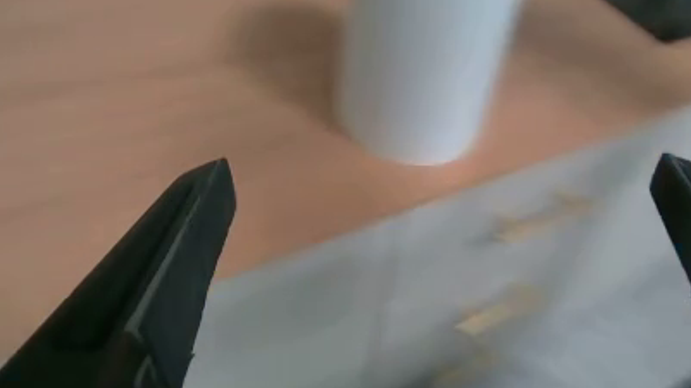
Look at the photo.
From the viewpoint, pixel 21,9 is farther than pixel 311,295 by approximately 99 millimeters.
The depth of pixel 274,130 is 531 millimeters.
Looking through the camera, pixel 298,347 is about 623 millimeters away.
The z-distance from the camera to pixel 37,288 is 413 millimeters.
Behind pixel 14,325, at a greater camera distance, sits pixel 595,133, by 170 millimeters.
